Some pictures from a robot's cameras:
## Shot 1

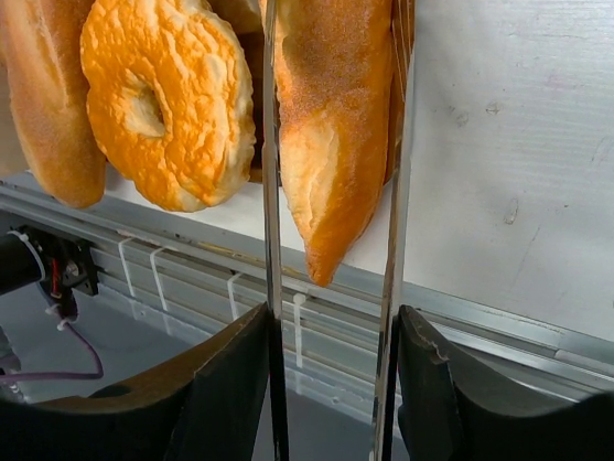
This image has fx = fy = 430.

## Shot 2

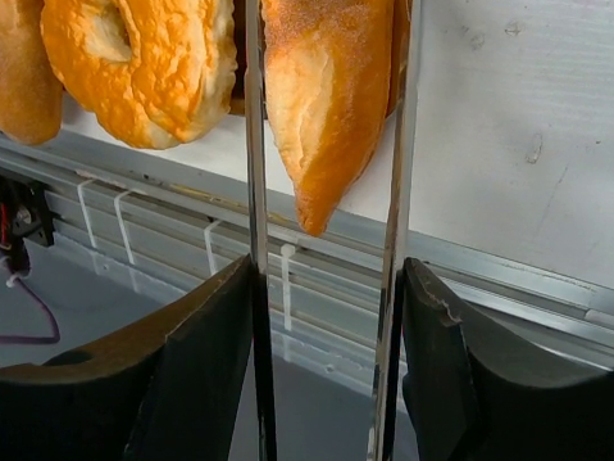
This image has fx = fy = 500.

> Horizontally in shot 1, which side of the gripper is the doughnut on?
left
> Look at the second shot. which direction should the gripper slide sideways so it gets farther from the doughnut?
right
